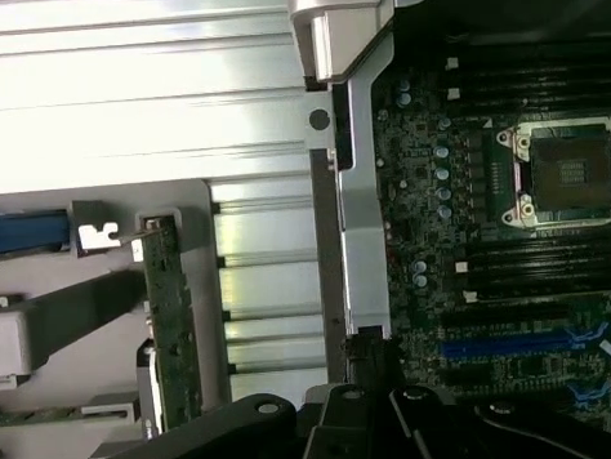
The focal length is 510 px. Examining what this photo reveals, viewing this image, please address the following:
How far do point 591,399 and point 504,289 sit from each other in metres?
0.098

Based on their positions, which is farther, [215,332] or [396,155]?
[215,332]

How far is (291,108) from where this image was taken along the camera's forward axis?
1.201 feet

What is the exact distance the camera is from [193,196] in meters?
0.373

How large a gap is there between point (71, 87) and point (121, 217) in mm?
102

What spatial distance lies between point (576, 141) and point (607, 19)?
3.16 inches

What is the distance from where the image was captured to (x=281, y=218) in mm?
373

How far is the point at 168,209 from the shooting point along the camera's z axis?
33.8 cm

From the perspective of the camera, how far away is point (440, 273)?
1.147 ft

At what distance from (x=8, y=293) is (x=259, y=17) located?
27.0 cm

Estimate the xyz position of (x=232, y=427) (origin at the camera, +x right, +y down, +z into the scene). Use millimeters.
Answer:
(-13, 36, 95)

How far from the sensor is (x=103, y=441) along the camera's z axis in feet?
1.268

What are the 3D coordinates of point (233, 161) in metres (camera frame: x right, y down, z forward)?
(-0.051, -0.049, 0.372)

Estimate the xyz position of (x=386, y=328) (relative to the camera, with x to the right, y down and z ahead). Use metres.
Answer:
(0.033, 0.040, 0.207)

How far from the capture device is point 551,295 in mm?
343

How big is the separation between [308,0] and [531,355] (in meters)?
0.283

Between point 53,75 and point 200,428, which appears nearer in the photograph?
point 200,428

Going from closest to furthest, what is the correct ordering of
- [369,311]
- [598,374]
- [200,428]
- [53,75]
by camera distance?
[200,428] → [369,311] → [598,374] → [53,75]

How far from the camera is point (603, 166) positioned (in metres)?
0.335

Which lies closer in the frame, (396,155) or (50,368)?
(396,155)

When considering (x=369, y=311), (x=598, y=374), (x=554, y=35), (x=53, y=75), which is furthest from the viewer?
(x=53, y=75)

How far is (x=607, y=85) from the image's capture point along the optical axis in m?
0.330

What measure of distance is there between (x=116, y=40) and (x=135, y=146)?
7.8cm
